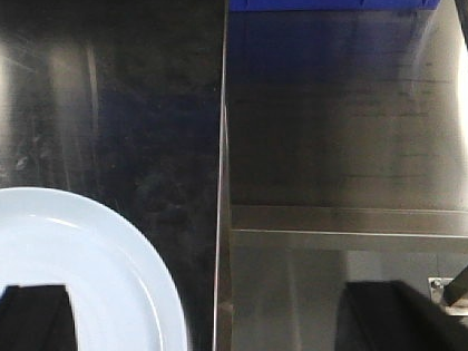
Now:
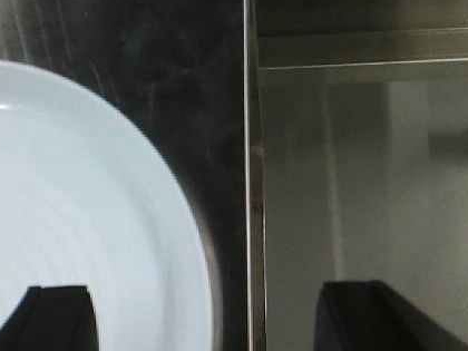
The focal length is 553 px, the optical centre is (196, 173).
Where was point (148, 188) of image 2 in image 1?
[149, 279]
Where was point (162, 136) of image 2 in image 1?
[159, 248]
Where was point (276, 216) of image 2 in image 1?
out of view
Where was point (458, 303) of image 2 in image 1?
out of view
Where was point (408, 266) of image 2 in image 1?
out of view
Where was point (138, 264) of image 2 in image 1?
[137, 333]
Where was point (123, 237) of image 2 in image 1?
[127, 314]
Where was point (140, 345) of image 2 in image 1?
out of view
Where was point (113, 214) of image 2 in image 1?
[121, 298]
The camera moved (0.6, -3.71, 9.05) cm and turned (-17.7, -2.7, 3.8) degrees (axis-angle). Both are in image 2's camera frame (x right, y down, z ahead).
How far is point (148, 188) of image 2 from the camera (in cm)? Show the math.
In image 1: (149, 279)
Lens distortion: small
Without the rotation = (149, 279) rotated by (17.7, 2.7, -3.8) degrees = (177, 109)
Parallax in y = 109 - 188 = -79 px
Pixels from centre = 109 - 173 = -64 px
Depth = (focal length * move down - pixels from centre * move ahead) / parallax = (553 * (-3.71) - (-64) * 9.05) / (-79) = (-2051.63 - (-579.2)) / (-79) = -1472.43 / (-79) = 18.6 cm
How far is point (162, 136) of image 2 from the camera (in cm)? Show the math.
In image 1: (159, 248)
Lens distortion: small
Without the rotation = (159, 248) rotated by (17.7, 2.7, -3.8) degrees = (185, 77)
Parallax in y = 77 - 136 = -59 px
Pixels from centre = 77 - 173 = -96 px
Depth = (focal length * move down - pixels from centre * move ahead) / parallax = (553 * (-3.71) - (-96) * 9.05) / (-59) = (-2051.63 - (-868.8)) / (-59) = -1182.83 / (-59) = 20.0 cm
